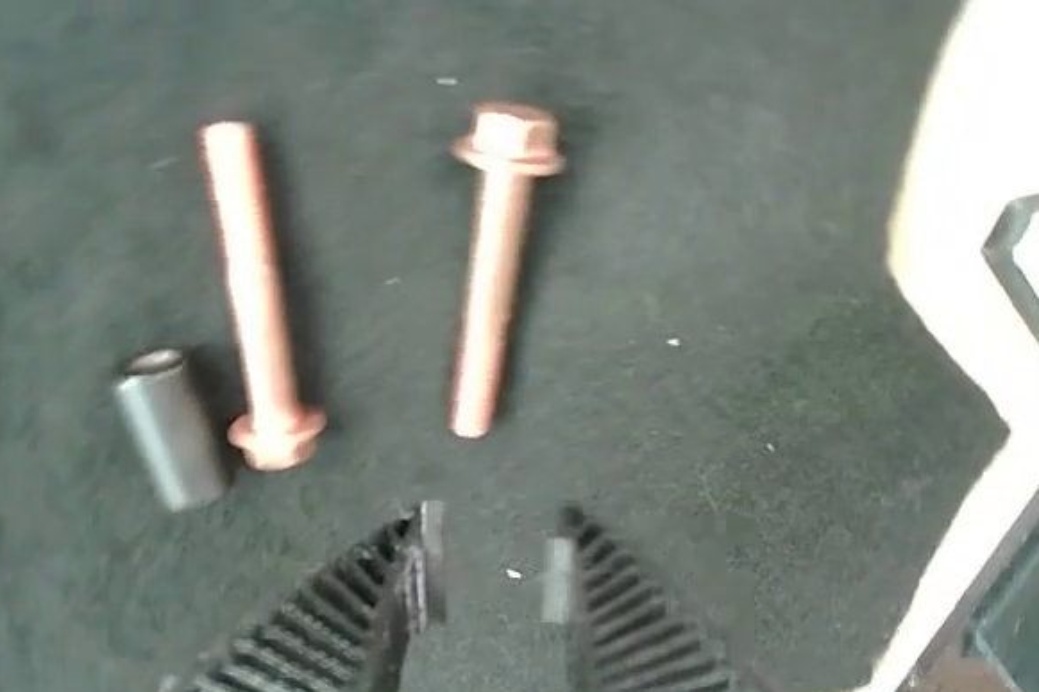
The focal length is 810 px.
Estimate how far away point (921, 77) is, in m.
0.157
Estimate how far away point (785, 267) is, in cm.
17.4
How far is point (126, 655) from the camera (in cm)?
22.4
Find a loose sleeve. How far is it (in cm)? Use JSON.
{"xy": [174, 431], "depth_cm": 18.7}
